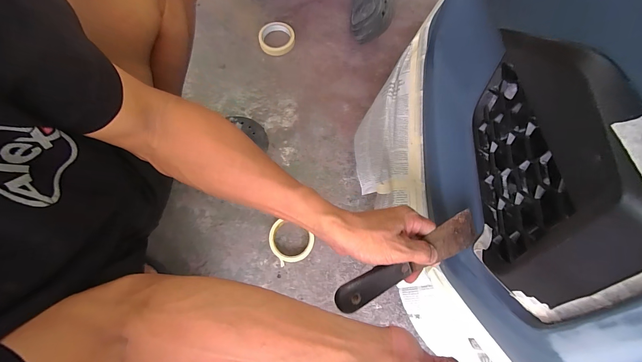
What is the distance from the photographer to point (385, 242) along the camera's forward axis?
0.994ft

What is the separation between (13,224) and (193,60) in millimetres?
678

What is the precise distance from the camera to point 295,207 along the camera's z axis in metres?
0.32

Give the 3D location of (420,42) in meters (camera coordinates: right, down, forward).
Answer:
(0.192, -0.268, 0.548)

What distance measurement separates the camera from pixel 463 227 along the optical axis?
13.99 inches

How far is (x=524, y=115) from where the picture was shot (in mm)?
349

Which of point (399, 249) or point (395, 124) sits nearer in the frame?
point (399, 249)

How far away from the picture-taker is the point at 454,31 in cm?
43.6

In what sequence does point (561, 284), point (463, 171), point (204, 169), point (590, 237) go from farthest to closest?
point (463, 171)
point (204, 169)
point (561, 284)
point (590, 237)

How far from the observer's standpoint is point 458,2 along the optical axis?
0.42 meters

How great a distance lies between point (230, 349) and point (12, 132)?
23.4 centimetres

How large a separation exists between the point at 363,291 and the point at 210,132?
0.24 m

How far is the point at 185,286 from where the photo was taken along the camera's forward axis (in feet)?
0.90

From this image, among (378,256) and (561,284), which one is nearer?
(561,284)

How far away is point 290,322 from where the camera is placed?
0.877 ft

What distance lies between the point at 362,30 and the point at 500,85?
41.9 cm

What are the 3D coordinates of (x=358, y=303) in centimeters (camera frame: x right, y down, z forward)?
(4.1, 13.7, 31.7)

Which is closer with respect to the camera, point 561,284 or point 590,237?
point 590,237

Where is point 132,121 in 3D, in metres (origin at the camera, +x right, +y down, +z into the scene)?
(-0.177, -0.056, 0.266)

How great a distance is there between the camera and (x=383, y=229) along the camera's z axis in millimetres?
309

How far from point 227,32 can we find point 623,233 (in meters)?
0.91

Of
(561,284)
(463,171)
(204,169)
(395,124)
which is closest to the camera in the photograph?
(561,284)

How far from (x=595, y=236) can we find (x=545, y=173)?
0.450ft
